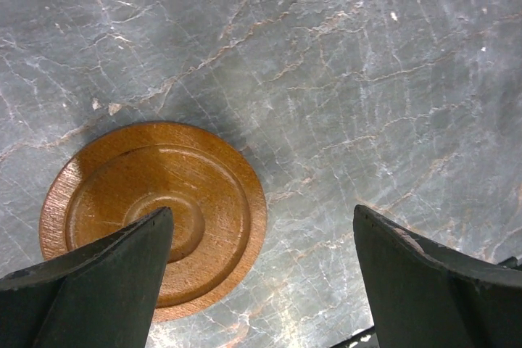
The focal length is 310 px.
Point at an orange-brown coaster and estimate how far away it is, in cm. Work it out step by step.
Pixel: (156, 164)
Endpoints: (68, 162), (251, 265)
Size in the image = √((251 - 68)² + (265 - 162)²) = 210 px
Actual size ≈ 11.0 cm
Depth = focal length × actual size / size in the image = 310 × 11.0 / 210 = 16.2 cm
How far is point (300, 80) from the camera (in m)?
0.17
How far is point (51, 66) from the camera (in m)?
0.13
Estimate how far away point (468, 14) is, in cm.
19.9
